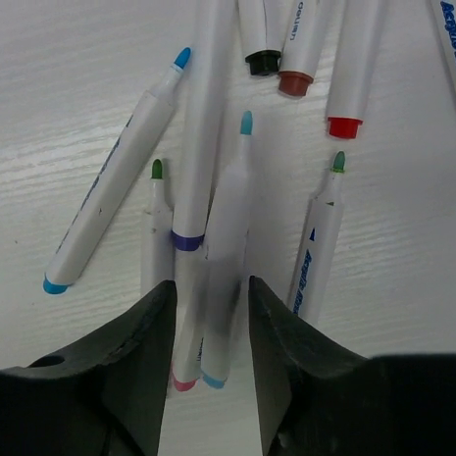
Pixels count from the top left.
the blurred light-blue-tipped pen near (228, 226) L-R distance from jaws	0.7 centimetres to the right
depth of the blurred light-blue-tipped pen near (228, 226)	15.6 centimetres
